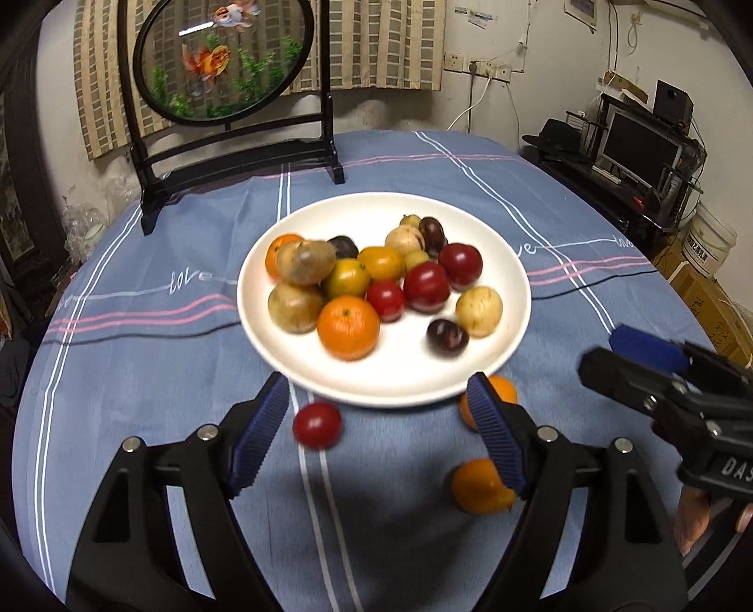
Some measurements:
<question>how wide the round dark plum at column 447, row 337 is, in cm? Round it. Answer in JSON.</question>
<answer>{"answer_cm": 3}</answer>
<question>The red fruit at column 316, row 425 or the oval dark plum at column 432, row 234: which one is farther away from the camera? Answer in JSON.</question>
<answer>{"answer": "oval dark plum"}</answer>
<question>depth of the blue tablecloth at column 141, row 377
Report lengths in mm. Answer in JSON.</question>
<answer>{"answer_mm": 186}</answer>
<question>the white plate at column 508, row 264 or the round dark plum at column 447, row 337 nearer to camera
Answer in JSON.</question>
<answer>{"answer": "round dark plum"}</answer>
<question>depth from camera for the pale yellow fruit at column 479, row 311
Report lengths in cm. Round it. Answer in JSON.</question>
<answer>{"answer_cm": 20}</answer>
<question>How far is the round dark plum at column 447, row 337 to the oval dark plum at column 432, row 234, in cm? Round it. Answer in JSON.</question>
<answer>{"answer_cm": 11}</answer>
